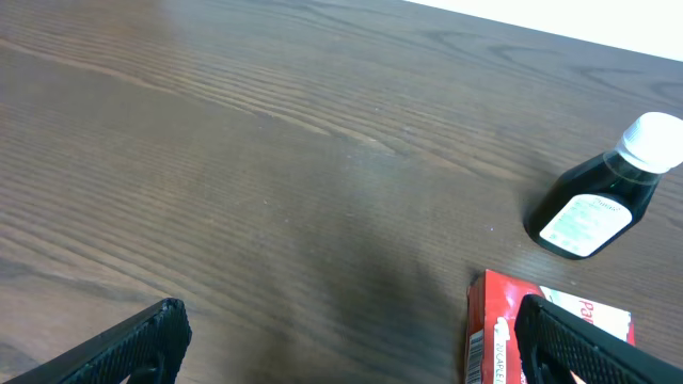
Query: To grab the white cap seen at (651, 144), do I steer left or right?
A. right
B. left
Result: A.
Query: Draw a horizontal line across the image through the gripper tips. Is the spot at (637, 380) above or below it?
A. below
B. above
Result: A.
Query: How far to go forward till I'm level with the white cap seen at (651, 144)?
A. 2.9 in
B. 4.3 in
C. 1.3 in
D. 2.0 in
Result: B.
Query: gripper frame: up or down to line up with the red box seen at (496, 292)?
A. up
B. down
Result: B.
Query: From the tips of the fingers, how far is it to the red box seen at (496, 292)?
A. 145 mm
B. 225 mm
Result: A.
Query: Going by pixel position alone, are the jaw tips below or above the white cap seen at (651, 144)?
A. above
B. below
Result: B.
